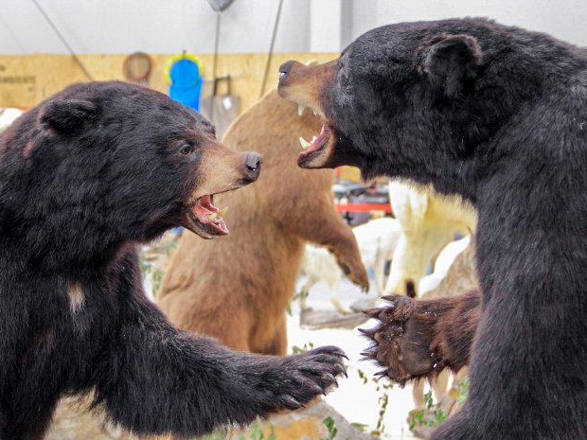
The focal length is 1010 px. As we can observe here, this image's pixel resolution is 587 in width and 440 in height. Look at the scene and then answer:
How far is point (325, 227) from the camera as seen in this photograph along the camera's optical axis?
4647mm

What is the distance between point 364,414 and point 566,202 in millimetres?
3883

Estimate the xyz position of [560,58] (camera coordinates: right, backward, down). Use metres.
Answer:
(0.53, -2.03, -0.32)

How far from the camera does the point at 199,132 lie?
2.22m

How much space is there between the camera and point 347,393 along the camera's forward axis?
583cm

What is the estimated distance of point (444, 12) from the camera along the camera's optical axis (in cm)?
563

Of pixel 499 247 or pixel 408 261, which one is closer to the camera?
pixel 499 247

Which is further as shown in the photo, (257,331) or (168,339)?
(257,331)

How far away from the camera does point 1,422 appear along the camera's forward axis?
2.07m

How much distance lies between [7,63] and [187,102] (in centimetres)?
229

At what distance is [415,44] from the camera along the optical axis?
2.15 meters

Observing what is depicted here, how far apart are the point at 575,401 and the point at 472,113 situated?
61 centimetres

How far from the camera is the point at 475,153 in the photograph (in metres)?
2.05

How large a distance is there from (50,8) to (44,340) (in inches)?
379

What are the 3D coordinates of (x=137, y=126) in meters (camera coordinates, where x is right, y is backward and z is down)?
(-0.33, -2.15, -0.20)

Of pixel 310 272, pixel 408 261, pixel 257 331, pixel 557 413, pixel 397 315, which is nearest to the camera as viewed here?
pixel 557 413

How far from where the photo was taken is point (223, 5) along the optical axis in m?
10.5

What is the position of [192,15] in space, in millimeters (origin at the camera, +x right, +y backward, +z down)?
(-1082, -10779, -2196)

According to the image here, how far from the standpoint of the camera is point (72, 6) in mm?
11106

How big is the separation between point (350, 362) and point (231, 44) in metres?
5.29

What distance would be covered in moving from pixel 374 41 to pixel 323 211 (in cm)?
244

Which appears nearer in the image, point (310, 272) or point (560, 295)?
point (560, 295)

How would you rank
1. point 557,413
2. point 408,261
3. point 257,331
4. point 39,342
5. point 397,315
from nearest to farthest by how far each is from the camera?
1. point 557,413
2. point 39,342
3. point 397,315
4. point 257,331
5. point 408,261
